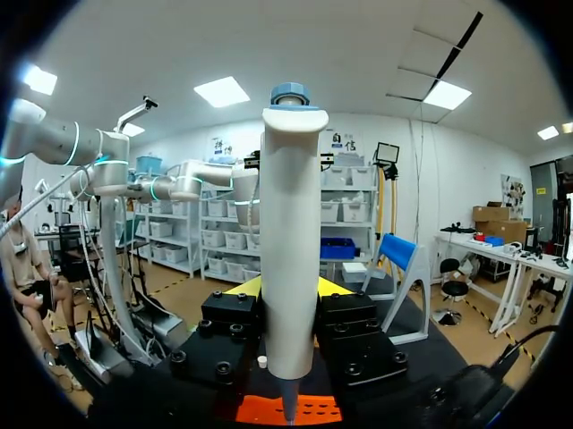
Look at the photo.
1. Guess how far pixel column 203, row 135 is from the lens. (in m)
3.11
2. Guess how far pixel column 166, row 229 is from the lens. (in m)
2.85
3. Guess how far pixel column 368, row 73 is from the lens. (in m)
1.60
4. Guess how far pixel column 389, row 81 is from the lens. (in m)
1.65
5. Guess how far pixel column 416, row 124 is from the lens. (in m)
2.40
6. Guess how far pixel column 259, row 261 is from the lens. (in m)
2.61
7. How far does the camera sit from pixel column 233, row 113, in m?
2.74
